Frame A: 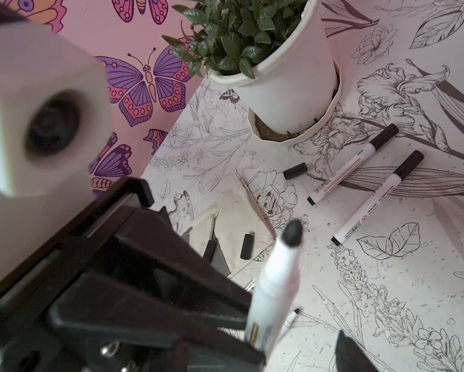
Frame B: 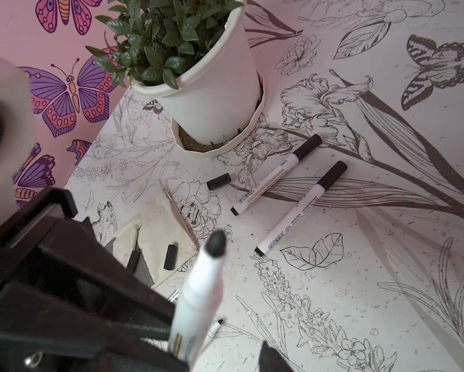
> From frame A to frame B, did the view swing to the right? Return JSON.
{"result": "yes"}
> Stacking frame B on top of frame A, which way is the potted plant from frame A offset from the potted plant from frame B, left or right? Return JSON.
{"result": "right"}
